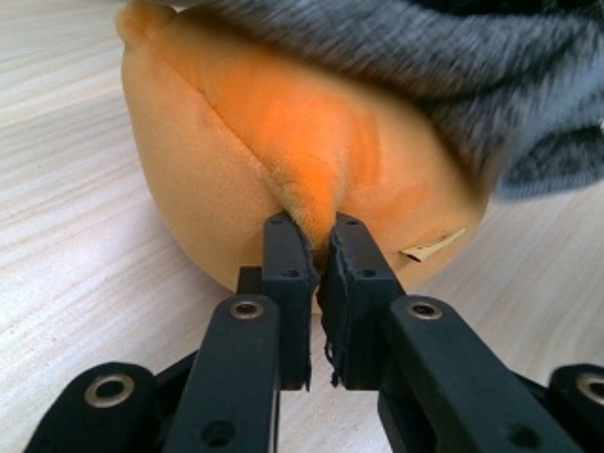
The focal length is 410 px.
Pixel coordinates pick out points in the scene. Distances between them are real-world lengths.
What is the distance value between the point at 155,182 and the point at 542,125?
114 mm

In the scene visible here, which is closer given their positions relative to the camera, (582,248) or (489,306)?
(489,306)

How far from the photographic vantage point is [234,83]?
125mm

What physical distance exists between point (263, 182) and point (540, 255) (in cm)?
19.6

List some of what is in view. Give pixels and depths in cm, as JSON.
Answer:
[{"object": "plush", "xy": [253, 159], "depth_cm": 10.6}]

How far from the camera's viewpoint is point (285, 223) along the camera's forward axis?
98 millimetres

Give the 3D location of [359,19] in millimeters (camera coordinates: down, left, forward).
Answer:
(-59, -16, 118)

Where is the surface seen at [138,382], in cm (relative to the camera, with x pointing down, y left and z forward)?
(2.3, 2.4, 5.8)

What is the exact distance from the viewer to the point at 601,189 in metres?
0.291

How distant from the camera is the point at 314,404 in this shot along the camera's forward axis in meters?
0.155

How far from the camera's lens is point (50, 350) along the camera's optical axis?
0.460 ft

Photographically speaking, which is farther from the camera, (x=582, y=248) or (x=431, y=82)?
(x=582, y=248)

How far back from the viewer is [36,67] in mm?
221

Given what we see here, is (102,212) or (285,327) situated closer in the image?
(285,327)

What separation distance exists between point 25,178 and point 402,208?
167mm

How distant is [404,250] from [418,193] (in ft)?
0.066

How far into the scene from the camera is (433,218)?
122mm

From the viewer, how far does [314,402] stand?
15.6 centimetres
